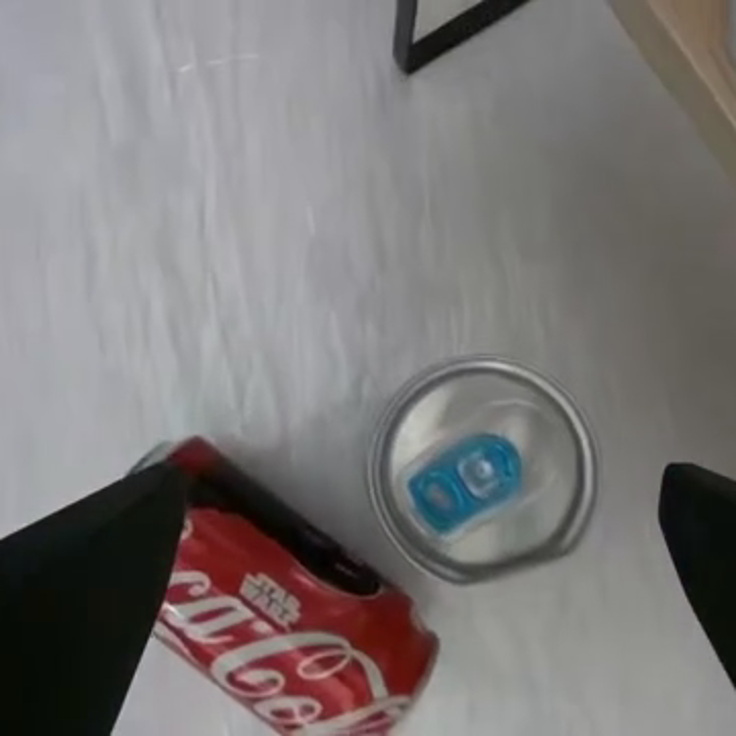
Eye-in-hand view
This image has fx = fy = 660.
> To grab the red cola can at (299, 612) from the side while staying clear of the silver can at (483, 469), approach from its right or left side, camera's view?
left
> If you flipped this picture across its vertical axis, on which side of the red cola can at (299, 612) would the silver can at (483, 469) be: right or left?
left
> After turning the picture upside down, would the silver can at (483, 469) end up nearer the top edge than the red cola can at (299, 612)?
no
